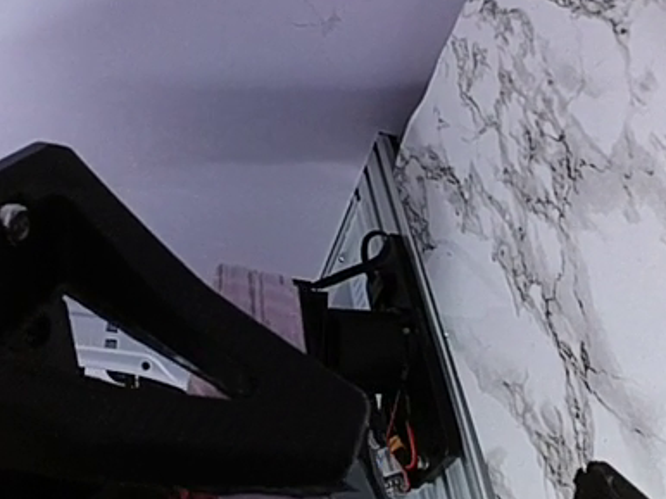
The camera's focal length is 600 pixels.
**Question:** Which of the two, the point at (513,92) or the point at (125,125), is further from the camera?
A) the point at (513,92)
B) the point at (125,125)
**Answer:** B)

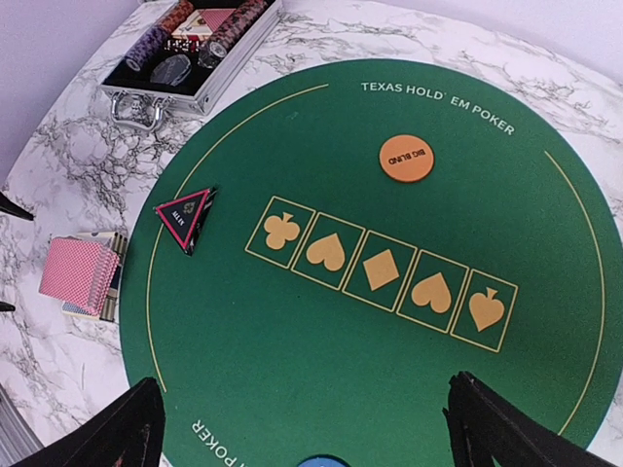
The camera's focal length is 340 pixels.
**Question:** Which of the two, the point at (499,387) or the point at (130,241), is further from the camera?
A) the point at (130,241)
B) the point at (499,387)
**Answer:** A)

